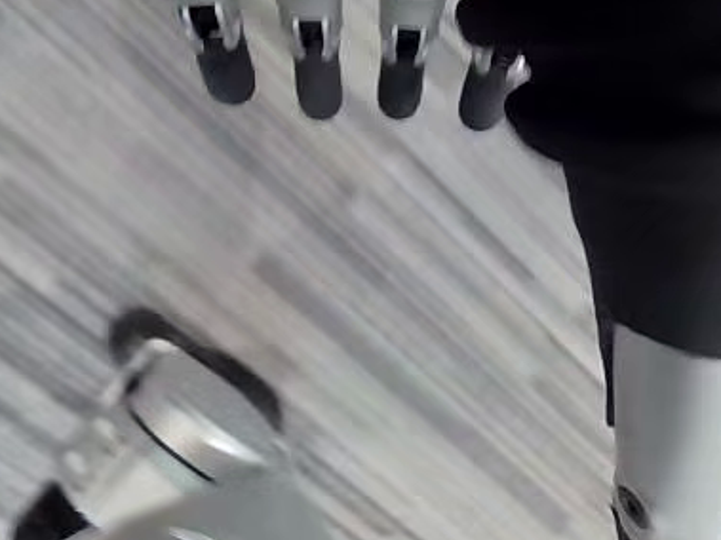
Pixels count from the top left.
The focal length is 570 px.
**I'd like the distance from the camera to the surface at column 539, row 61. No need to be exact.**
About 7 centimetres

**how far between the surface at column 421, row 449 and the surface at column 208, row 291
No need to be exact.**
About 28 centimetres

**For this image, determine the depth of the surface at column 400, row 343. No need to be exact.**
About 60 centimetres

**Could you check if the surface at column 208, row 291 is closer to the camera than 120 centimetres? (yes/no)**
Yes

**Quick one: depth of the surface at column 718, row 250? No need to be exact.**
About 7 centimetres

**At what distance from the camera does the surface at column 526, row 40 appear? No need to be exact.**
About 7 centimetres

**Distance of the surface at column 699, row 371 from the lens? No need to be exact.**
About 8 centimetres

